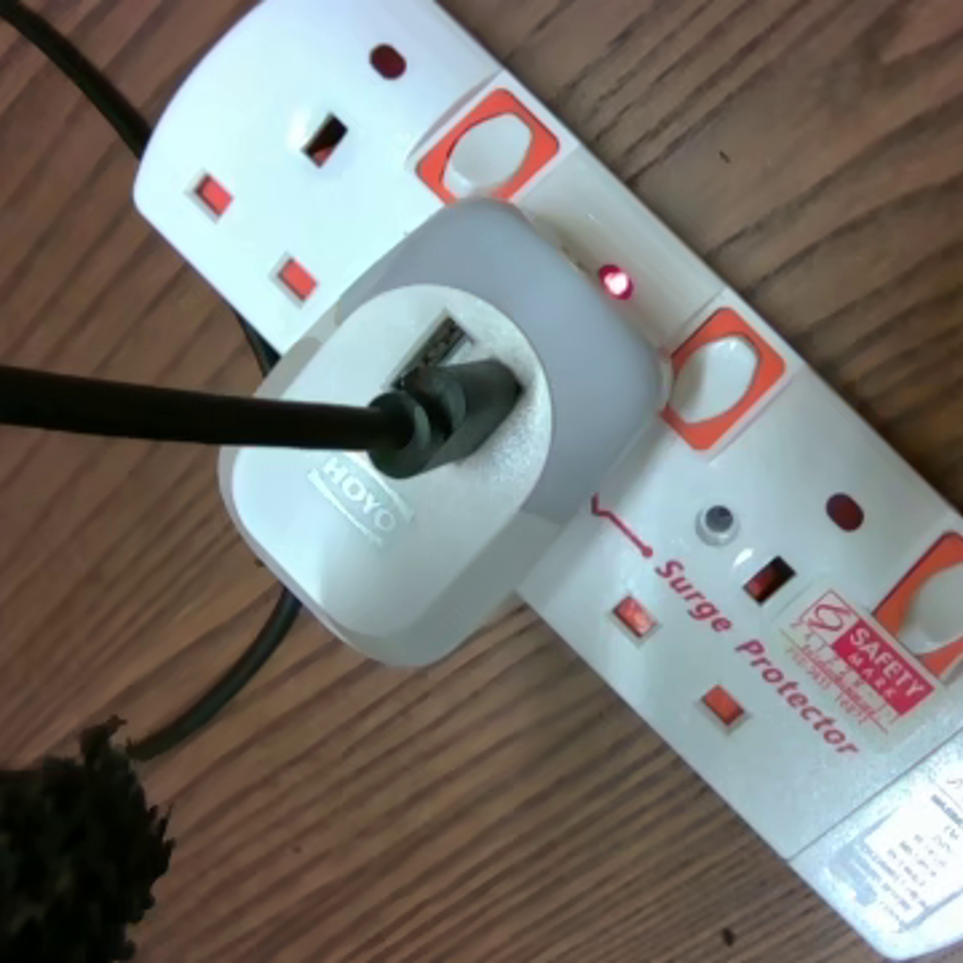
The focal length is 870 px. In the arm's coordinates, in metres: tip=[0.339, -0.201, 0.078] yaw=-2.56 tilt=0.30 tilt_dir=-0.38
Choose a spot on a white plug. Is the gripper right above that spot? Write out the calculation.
White plug: pixel (338, 552)
Going straight down, the gripper lands at: (652, 617)
Gap right in the image ≈ -0.043 m
Gap up in the image ≈ 0.017 m
Image right, in the arm's axes = (cos(yaw), sin(yaw)) = (cos(-2.56), sin(-2.56)) = (-0.836, -0.549)
Image up, in the arm's axes = (-sin(yaw), cos(yaw)) = (0.549, -0.836)
Move = gap right × image right + gap up × image up = -0.043 × (-0.836, -0.549) + 0.017 × (0.549, -0.836) = (0.045, 0.009) m
Goal = tip + move = (0.339, -0.201) + (0.045, 0.009) = (0.384, -0.192) m
Distance to move = √(0.045² + 0.009²) = 0.046 m
Lined up (within 0.02 m)? 0.046 ≥ 0.02, so no
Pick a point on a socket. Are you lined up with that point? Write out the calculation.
Socket: pixel (817, 589)
Going straight down, the gripper lands at: (652, 617)
Gap right in the image ≈ 0.027 m
Gap up in the image ≈ 0.007 m
Image right, in the arm's axes = (cos(yaw), sin(yaw)) = (cos(-2.56), sin(-2.56)) = (-0.836, -0.549)
Image up, in the arm's axes = (-sin(yaw), cos(yaw)) = (0.549, -0.836)
Move = gap right × image right + gap up × image up = 0.027 × (-0.836, -0.549) + 0.007 × (0.549, -0.836) = (-0.019, -0.021) m
Goal = tip + move = (0.339, -0.201) + (-0.019, -0.021) = (0.320, -0.222) m
Distance to move = √((-0.019)² + (-0.021)²) = 0.028 m
Lined up (within 0.02 m)? 0.028 ≥ 0.02, so no
